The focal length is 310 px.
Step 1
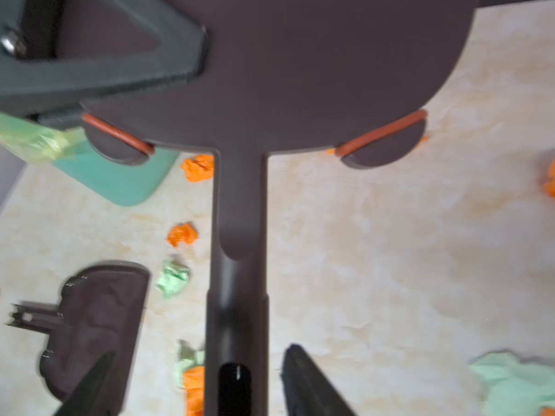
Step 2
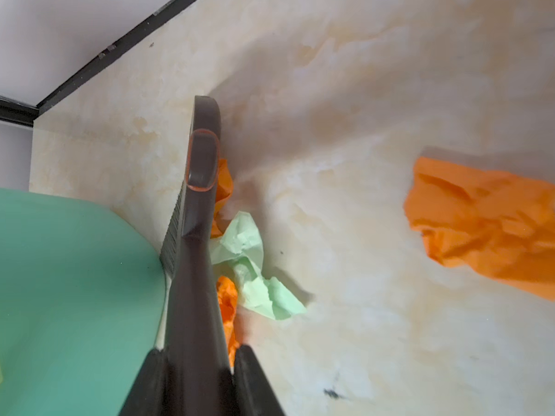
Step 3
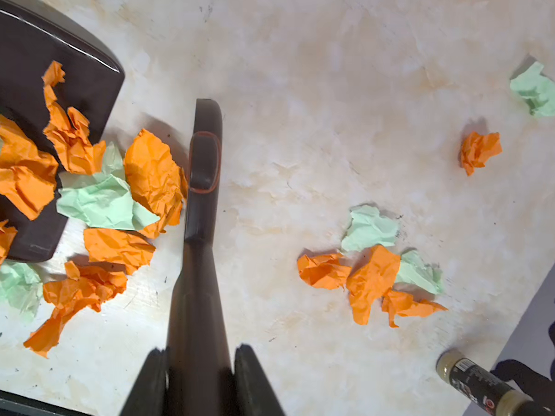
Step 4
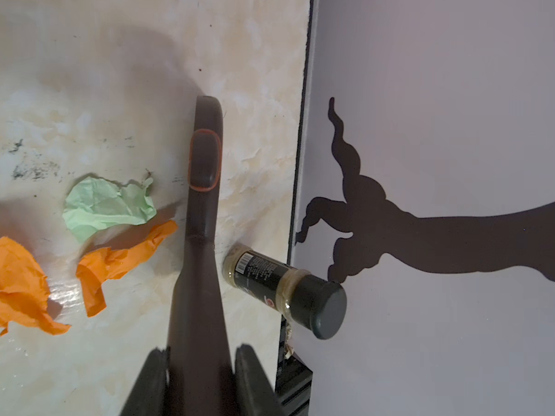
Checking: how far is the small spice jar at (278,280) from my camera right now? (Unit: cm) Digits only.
26.6
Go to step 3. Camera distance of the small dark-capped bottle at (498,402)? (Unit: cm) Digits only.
41.8
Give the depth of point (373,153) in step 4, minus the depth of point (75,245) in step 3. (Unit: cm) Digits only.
15.0
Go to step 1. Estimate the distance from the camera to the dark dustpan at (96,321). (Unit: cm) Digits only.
39.9
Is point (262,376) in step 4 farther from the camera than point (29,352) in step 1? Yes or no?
no
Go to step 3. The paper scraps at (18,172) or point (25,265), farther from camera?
point (25,265)
